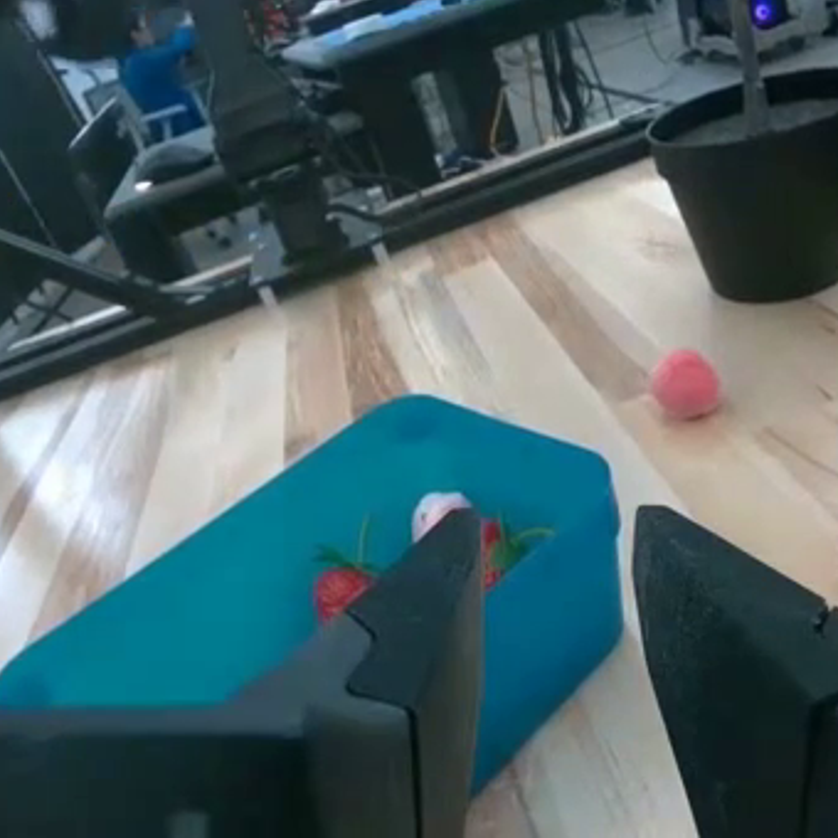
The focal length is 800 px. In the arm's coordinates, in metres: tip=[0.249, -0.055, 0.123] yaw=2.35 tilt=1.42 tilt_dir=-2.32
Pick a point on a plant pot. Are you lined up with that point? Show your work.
Plant pot: at (767, 186)
Going straight down, the gripper lands: below the image
Gap right in the image ~ 0.117 m
Gap up in the image ~ 0.318 m
Image right, in the arm's axes = (cos(yaw), sin(yaw)) = (cos(2.35), sin(2.35)) = (-0.703, 0.711)
Image up, in the arm's axes = (-sin(yaw), cos(yaw)) = (-0.711, -0.703)
Move = gap right * image right + gap up * image up = 0.117 * (-0.703, 0.711) + 0.318 * (-0.711, -0.703) = (-0.308, -0.140) m
Goal = tip + move = (0.249, -0.055) + (-0.308, -0.140) = (-0.059, -0.195) m
Distance to move = sqrt((-0.308)**2 + (-0.140)**2) = 0.338 m
Lined up (within 0.02 m)? 0.338 >= 0.02, so no
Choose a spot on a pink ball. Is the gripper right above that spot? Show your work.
Pink ball: at (686, 385)
Going straight down, the gripper lands: below the image
Gap right in the image ~ 0.052 m
Gap up in the image ~ 0.243 m
Image right, in the arm's axes = (cos(yaw), sin(yaw)) = (cos(2.35), sin(2.35)) = (-0.703, 0.711)
Image up, in the arm's axes = (-sin(yaw), cos(yaw)) = (-0.711, -0.703)
Move = gap right * image right + gap up * image up = 0.052 * (-0.703, 0.711) + 0.243 * (-0.711, -0.703) = (-0.209, -0.134) m
Goal = tip + move = (0.249, -0.055) + (-0.209, -0.134) = (0.040, -0.189) m
Distance to move = sqrt((-0.209)**2 + (-0.134)**2) = 0.248 m
Lined up (within 0.02 m)? 0.248 >= 0.02, so no
